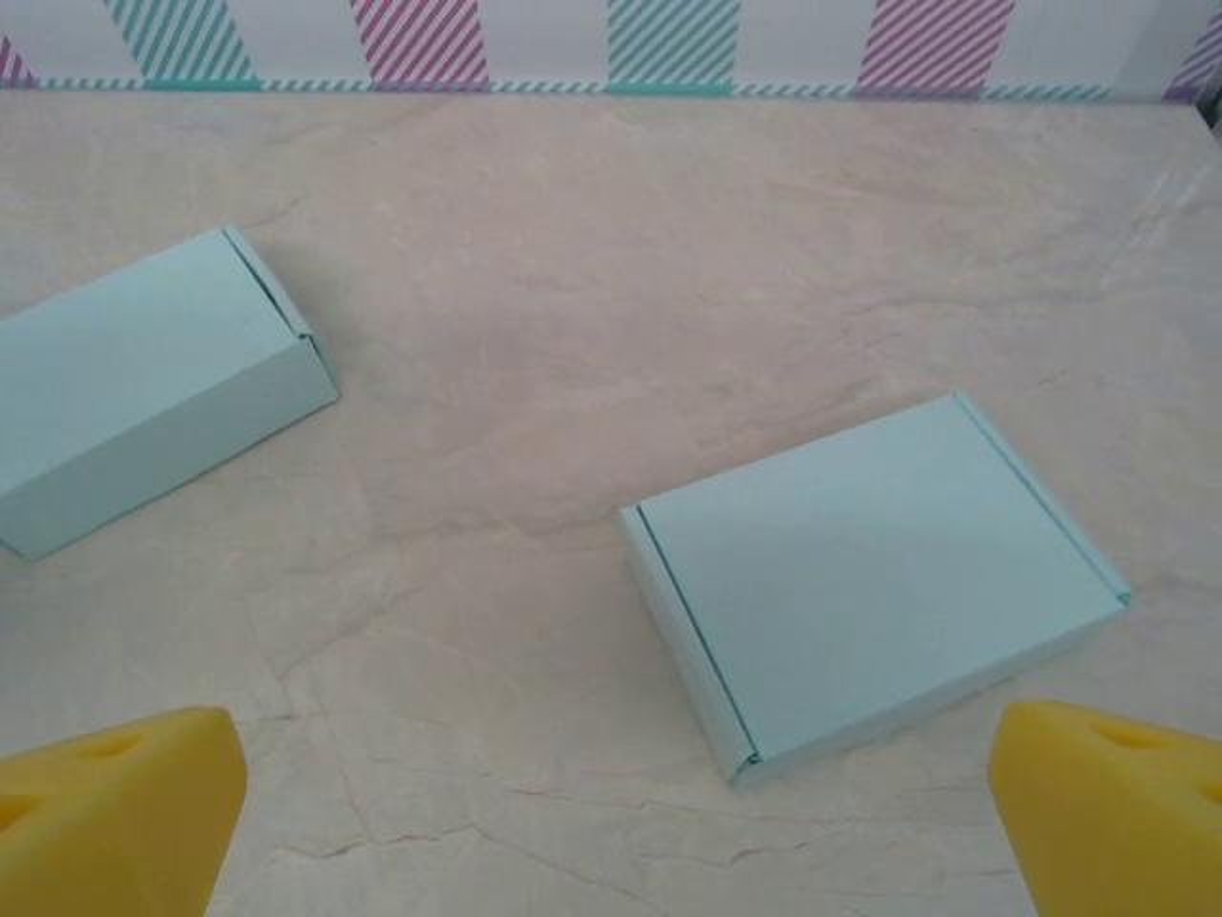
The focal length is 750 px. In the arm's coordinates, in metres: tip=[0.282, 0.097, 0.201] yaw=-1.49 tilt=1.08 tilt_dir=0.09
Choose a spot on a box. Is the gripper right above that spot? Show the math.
Box: at (142, 377)
Going straight down, the gripper lands at: (619, 902)
Gap right in the image ≈ -0.207 m
Gap up in the image ≈ 0.195 m
Image right, in the arm's axes = (cos(yaw), sin(yaw)) = (cos(-1.49), sin(-1.49)) = (0.081, -0.997)
Image up, in the arm's axes = (-sin(yaw), cos(yaw)) = (0.997, 0.081)
Move = gap right × image right + gap up × image up = -0.207 × (0.081, -0.997) + 0.195 × (0.997, 0.081) = (0.178, 0.222) m
Goal = tip + move = (0.282, 0.097) + (0.178, 0.222) = (0.460, 0.319) m
Length of the move = √(0.178² + 0.222²) = 0.285 m
Lined up (within 0.02 m)? 0.285 ≥ 0.02, so no
